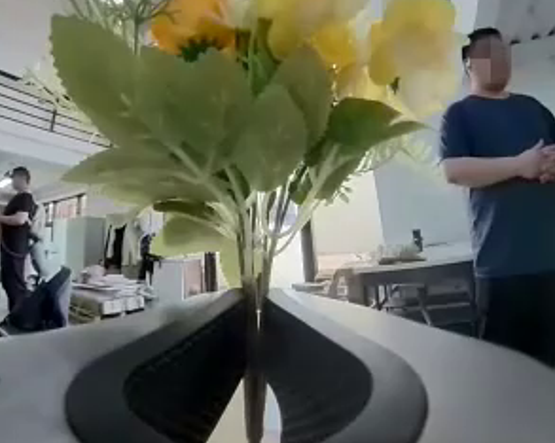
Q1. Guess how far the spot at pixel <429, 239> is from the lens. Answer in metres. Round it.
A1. roughly 2.75 metres

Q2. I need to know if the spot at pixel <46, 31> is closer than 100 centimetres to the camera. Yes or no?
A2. no

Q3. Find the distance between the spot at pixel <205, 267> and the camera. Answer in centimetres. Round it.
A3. roughly 424 centimetres

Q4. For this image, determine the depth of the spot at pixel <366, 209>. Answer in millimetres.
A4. roughly 3277 millimetres

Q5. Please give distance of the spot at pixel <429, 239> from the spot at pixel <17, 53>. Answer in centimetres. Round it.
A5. roughly 653 centimetres

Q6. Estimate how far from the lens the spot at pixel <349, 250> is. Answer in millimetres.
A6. roughly 3378 millimetres

